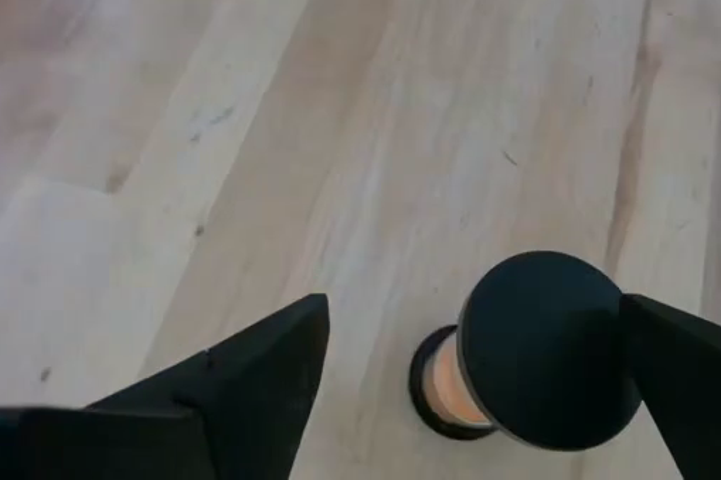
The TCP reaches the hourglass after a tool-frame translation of 1.3 centimetres right, 0.5 centimetres down and 1.0 centimetres back.
